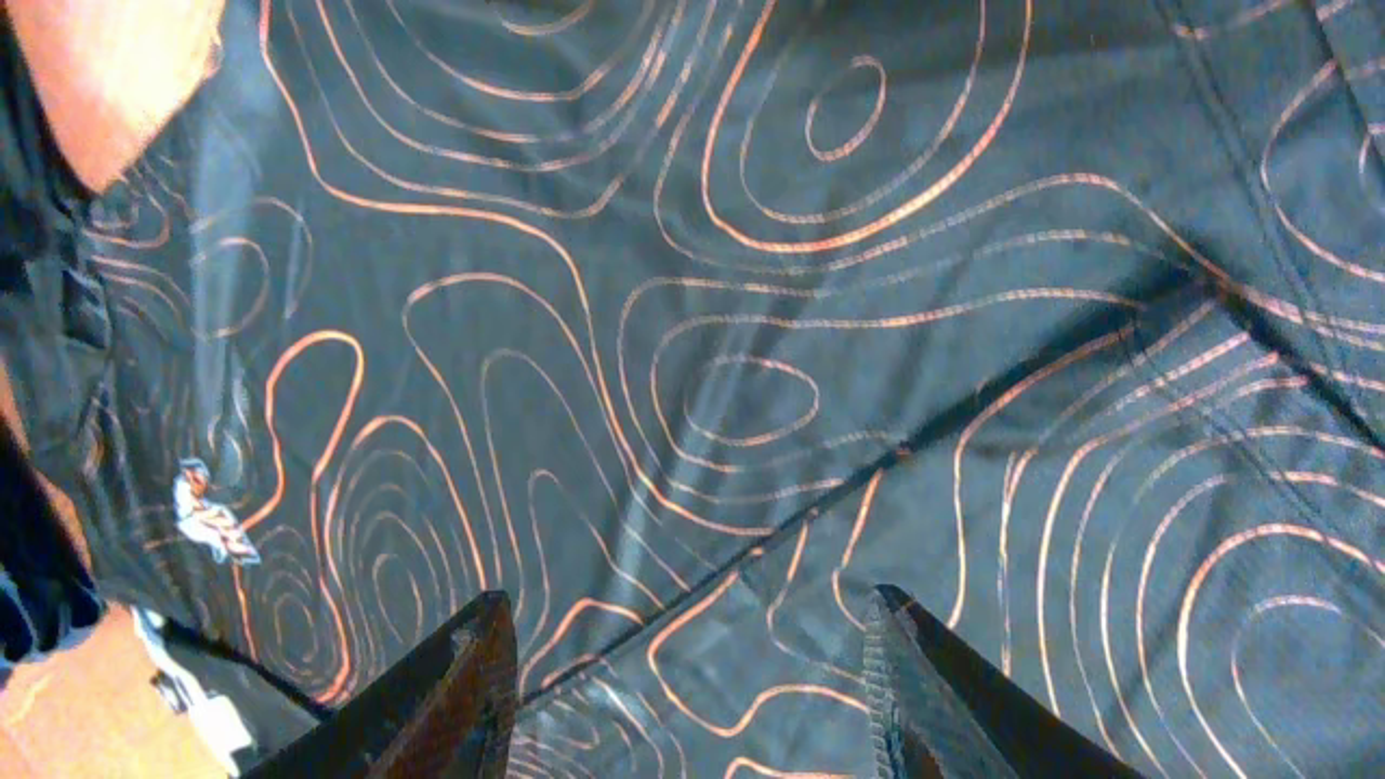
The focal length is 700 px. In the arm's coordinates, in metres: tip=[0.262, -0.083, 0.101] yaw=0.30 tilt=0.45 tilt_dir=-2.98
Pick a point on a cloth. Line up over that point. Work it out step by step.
Cloth: at (671, 314)
Where the gripper would land: (872, 379)
Offset right in the image: about -0.062 m
Offset up in the image: about 0.010 m
Image right, in the arm's axes = (cos(yaw), sin(yaw)) = (cos(0.30), sin(0.30)) = (0.955, 0.296)
Image up, in the arm's axes = (-sin(yaw), cos(yaw)) = (-0.296, 0.955)
Move = offset right * image right + offset up * image up = -0.062 * (0.955, 0.296) + 0.010 * (-0.296, 0.955) = (-0.062, -0.009) m
Goal = tip + move = (0.262, -0.083) + (-0.062, -0.009) = (0.200, -0.092) m
Length of the move = sqrt((-0.062)^2 + (-0.009)^2) = 0.063 m
Lined up already (within 0.02 m)? 0.063 >= 0.02, so no
